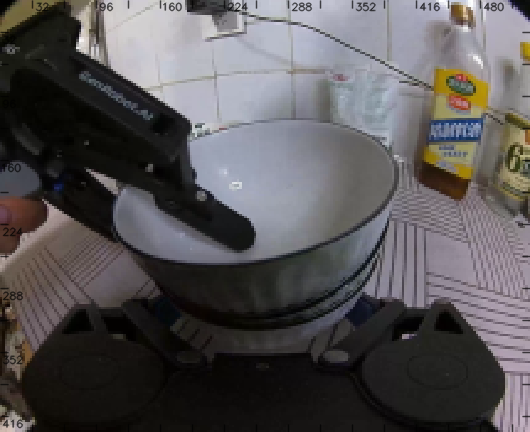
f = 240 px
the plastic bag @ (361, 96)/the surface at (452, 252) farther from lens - The plastic bag @ (361, 96).
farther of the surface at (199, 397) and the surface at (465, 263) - The surface at (465, 263).
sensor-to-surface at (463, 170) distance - 22.1 centimeters.
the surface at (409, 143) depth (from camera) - 31.0 centimeters.
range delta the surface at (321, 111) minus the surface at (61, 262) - 14.8 centimeters.
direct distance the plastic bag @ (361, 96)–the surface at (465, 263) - 23.7 centimeters.
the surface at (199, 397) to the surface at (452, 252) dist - 23.9 centimeters.
